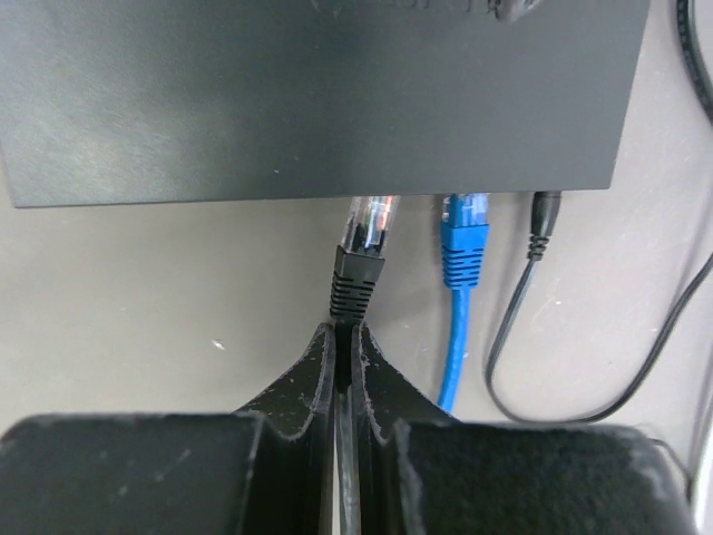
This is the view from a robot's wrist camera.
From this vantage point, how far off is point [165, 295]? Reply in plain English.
Point [165, 295] appears at a camera distance of 133mm.
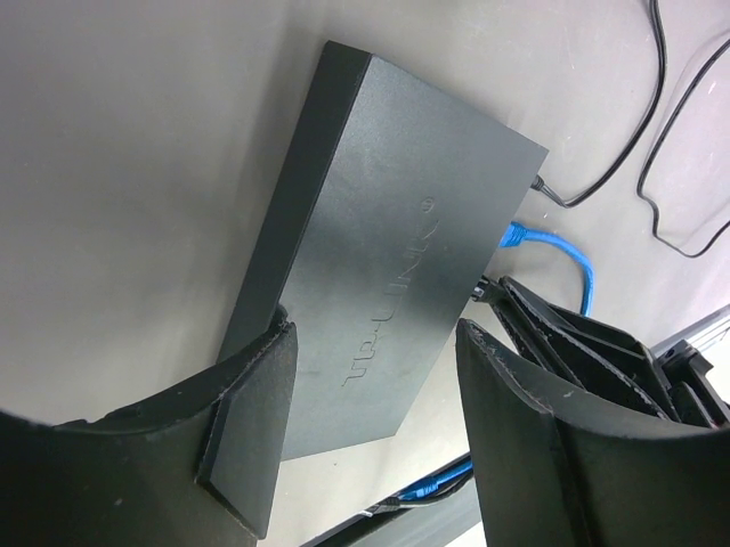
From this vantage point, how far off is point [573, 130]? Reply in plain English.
Point [573, 130] appears at a camera distance of 229mm.
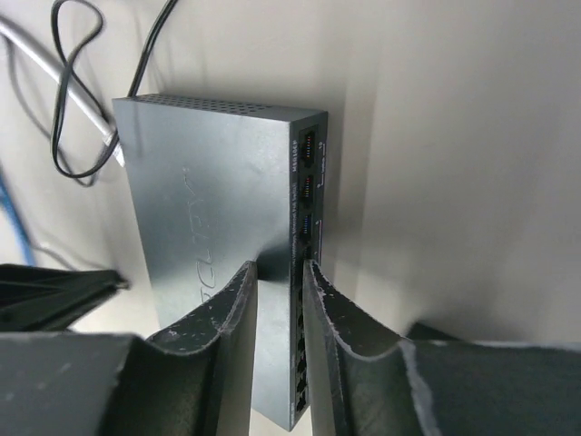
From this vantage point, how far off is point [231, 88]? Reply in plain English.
Point [231, 88] appears at a camera distance of 153mm.
